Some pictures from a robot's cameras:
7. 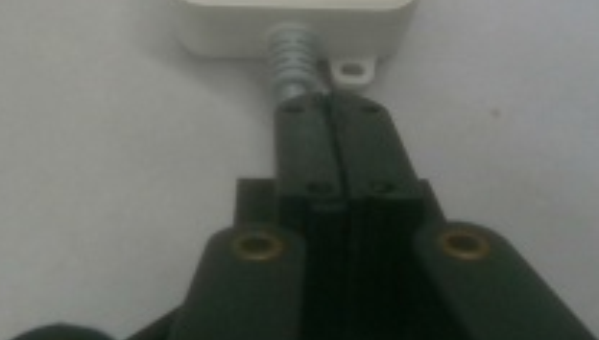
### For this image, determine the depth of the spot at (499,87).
around 0.190 m

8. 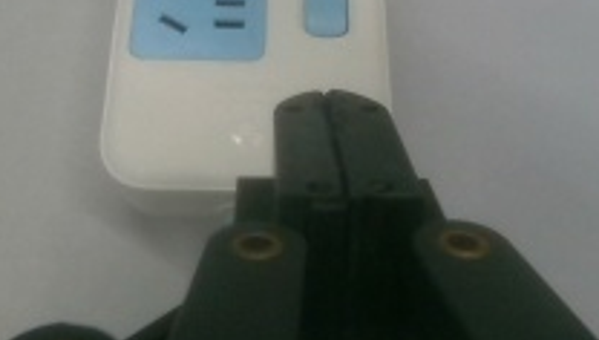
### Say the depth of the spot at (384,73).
around 0.157 m

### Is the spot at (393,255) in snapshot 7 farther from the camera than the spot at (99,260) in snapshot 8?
no

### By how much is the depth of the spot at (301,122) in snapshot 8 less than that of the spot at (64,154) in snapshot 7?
0.064 m

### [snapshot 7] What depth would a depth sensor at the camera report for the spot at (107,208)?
around 0.169 m

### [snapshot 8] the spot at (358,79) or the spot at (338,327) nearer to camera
the spot at (338,327)

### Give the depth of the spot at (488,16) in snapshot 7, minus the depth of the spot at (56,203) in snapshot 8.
0.029 m

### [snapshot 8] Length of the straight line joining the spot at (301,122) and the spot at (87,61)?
around 0.101 m

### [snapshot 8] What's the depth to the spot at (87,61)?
around 0.183 m

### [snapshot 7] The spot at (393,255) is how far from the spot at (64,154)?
around 0.119 m

